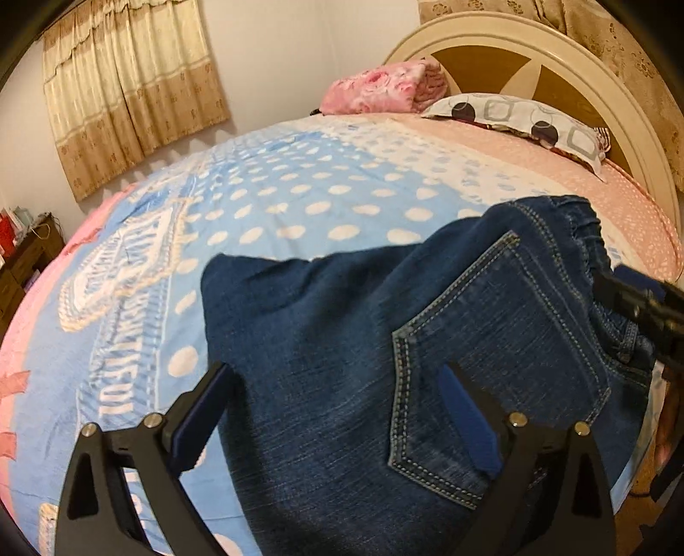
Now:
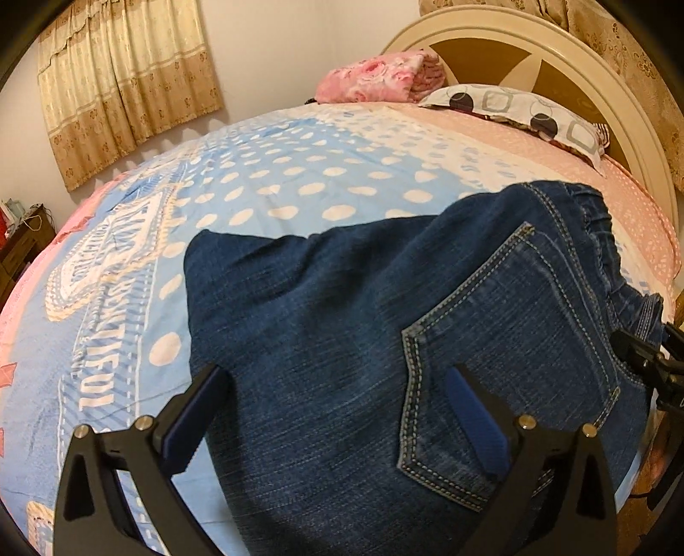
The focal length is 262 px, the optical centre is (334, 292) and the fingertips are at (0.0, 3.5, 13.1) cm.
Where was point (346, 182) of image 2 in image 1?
[351, 200]
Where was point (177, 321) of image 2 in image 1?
[193, 335]
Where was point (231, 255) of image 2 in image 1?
[243, 273]
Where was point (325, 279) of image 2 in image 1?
[326, 295]
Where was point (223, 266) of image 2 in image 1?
[235, 282]
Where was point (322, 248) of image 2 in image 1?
[324, 268]
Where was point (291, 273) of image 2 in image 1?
[295, 288]
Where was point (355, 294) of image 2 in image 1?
[352, 308]
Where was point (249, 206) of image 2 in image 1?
[258, 225]
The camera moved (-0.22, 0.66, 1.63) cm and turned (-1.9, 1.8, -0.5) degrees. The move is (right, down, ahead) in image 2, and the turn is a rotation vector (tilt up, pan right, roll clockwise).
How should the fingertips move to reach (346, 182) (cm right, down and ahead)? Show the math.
Match in image 1: (351, 200)
Lens distortion: small
Corrected for the turn = (351, 200) rotated by (1.9, -1.8, 0.5) degrees = (344, 190)
Disparity in y = 190 − 182 = 8 px, too small to triangulate
Estimated depth ≈ 28.8 cm
Right of the camera ≈ 1.5 cm
Down from the camera ≈ -12.9 cm
From the fingertips = (right, down, depth) − fingertips = (1.5, -12.9, 28.8) − (0.0, 3.5, 13.1) = (1.5, -16.4, 15.7) cm
If I closed now, would that point be between the fingertips? no
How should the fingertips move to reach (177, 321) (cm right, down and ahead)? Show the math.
Match in image 1: (193, 335)
Lens distortion: too large to triangulate
Estimated depth ≈ 17.9 cm
Right of the camera ≈ -12.4 cm
Down from the camera ≈ 2.3 cm
From the fingertips = (right, down, depth) − fingertips = (-12.4, 2.3, 17.9) − (0.0, 3.5, 13.1) = (-12.4, -1.2, 4.8) cm
If I closed now, would that point be between the fingertips? no
